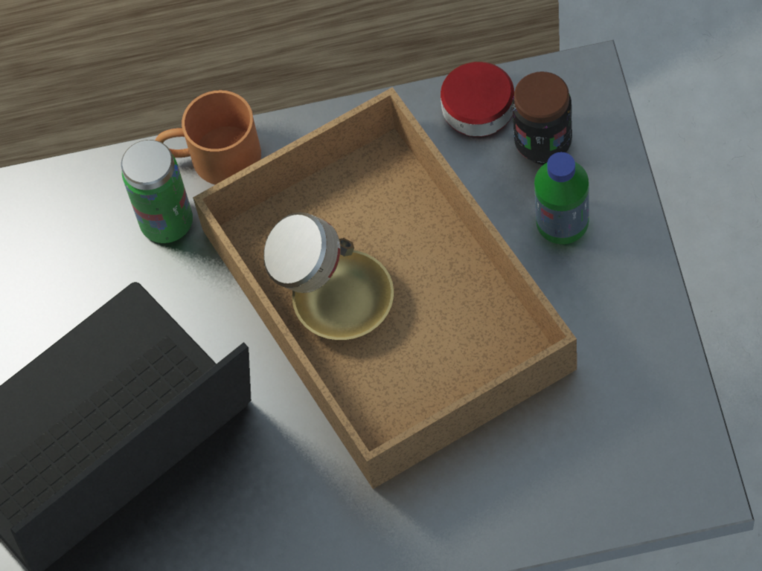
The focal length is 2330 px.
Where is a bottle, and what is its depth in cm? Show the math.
Pixel: (562, 199)
Edges: (535, 199), (588, 197)
Apparent size = sqrt((588 - 535)**2 + (199 - 197)**2) = 53 px
Actual size ~ 5.8 cm
Distance = focal length * actual size / apparent size = 2330 * 5.8 / 53 = 255.0 cm
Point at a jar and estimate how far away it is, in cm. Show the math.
Pixel: (156, 191)
Edges: (130, 200), (182, 182)
Apparent size = sqrt((182 - 130)**2 + (200 - 182)**2) = 55 px
Actual size ~ 6.1 cm
Distance = focal length * actual size / apparent size = 2330 * 6.1 / 55 = 258.4 cm
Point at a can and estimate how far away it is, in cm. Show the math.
Pixel: (477, 99)
Edges: (477, 62), (477, 136)
Apparent size = 136 - 62 = 74 px
Actual size ~ 8.8 cm
Distance = focal length * actual size / apparent size = 2330 * 8.8 / 74 = 277.1 cm
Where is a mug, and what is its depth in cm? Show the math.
Pixel: (217, 135)
Edges: (186, 107), (246, 166)
Apparent size = sqrt((246 - 186)**2 + (166 - 107)**2) = 84 px
Actual size ~ 9.6 cm
Distance = focal length * actual size / apparent size = 2330 * 9.6 / 84 = 266.3 cm
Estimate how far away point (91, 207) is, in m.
2.688
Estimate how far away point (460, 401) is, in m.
2.454
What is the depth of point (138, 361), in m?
2.576
